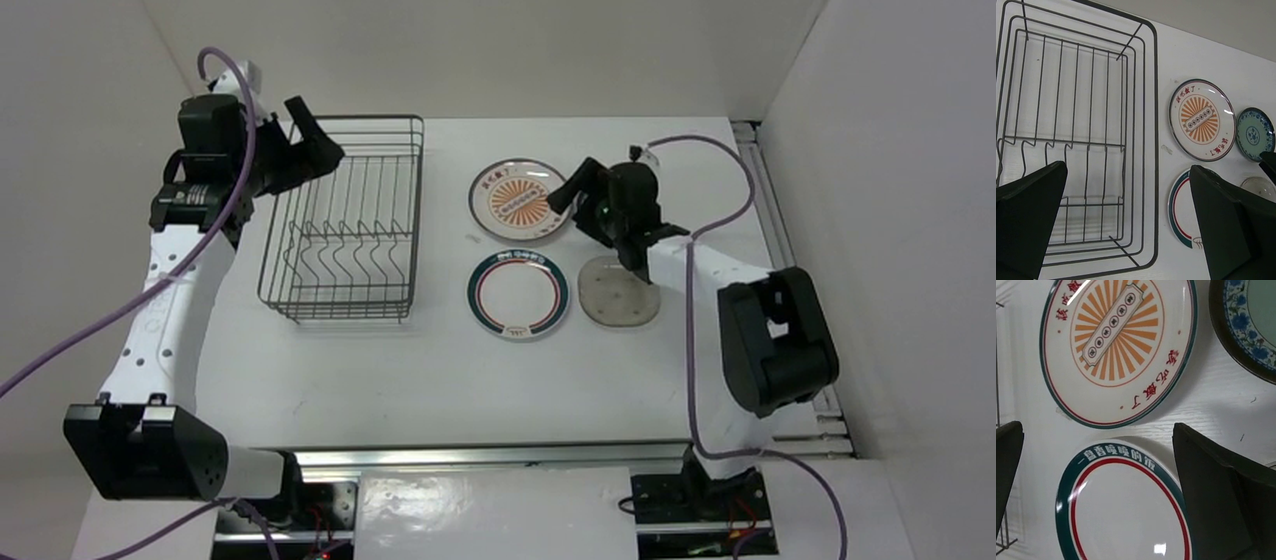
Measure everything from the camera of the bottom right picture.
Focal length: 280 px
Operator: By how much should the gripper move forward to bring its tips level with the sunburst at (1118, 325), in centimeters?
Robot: I'd say 16.3 centimeters.
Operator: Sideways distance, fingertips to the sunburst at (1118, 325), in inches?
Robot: Just about 0.7 inches right.
